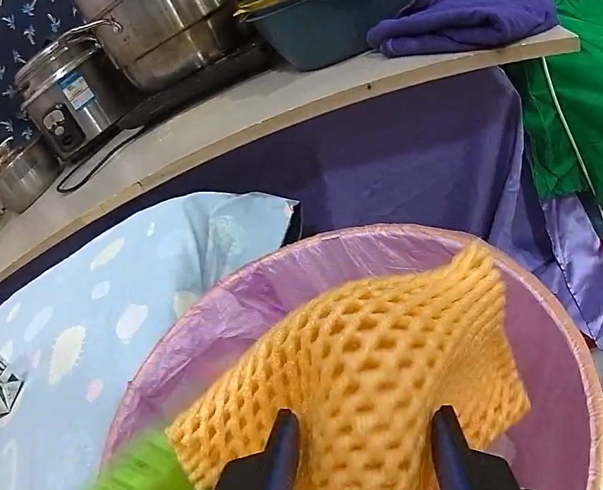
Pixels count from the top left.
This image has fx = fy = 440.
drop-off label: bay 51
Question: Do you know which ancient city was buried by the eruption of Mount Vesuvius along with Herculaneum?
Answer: Pompeii

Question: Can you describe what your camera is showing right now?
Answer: My gripper is holding an orange foam mesh net over a round bin with a pink liner, with a counter of cookware and a purple cloth behind it.

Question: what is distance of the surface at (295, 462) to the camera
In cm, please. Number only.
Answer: 10.2

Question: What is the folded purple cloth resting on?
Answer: The countertop

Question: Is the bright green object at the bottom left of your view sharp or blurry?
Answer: Blurry

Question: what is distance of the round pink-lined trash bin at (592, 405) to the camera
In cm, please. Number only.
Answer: 11.7

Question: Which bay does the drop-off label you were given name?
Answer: Bay 51

